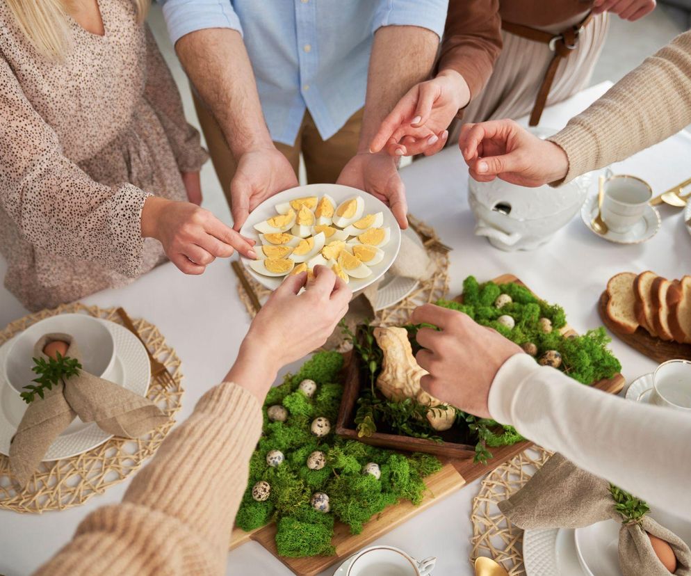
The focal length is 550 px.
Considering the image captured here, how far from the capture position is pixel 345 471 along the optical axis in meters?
0.99

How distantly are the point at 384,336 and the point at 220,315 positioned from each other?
453 mm

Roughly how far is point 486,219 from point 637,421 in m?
0.74

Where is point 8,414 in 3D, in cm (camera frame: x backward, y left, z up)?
(-110, 67, -25)

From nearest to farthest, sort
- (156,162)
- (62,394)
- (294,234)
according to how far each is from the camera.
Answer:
(62,394), (294,234), (156,162)

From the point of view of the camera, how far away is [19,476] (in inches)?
39.4

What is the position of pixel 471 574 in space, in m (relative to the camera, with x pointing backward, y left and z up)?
(-0.94, -0.22, -0.49)

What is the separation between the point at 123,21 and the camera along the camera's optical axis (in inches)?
50.3

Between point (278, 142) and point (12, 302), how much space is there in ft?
2.89

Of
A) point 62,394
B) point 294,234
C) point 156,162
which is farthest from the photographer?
point 156,162

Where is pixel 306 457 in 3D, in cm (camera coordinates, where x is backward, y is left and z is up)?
(-102, 7, -31)

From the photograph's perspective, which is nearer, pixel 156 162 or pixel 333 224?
pixel 333 224

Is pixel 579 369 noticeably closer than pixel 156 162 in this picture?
Yes

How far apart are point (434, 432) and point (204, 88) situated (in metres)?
1.00

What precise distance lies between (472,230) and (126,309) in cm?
91

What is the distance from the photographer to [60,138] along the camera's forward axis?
1292 millimetres

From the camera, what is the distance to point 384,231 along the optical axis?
3.83ft

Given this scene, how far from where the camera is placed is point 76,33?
1.20 meters

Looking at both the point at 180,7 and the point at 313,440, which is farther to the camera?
the point at 180,7

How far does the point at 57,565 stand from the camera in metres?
0.55

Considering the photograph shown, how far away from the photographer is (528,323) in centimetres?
121

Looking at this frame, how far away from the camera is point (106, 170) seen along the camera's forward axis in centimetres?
143

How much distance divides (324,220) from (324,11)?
58cm
